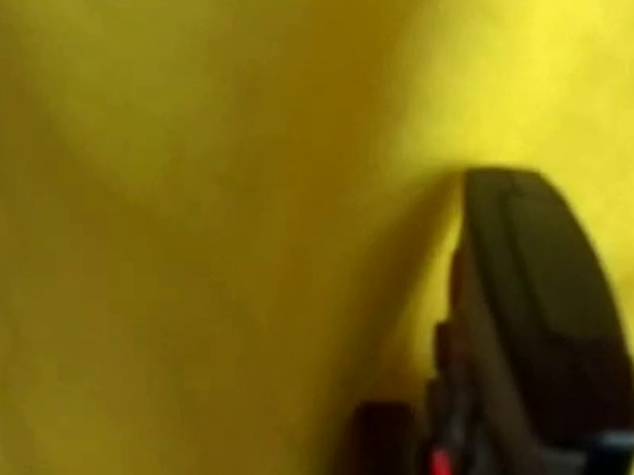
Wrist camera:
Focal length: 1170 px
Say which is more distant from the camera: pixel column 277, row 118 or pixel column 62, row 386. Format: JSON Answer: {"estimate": "pixel column 62, row 386"}
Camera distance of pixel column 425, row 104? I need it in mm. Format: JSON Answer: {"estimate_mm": 172}
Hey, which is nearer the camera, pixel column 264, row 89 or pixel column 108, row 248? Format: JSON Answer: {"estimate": "pixel column 264, row 89"}
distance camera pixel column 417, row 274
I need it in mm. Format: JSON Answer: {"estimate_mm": 183}
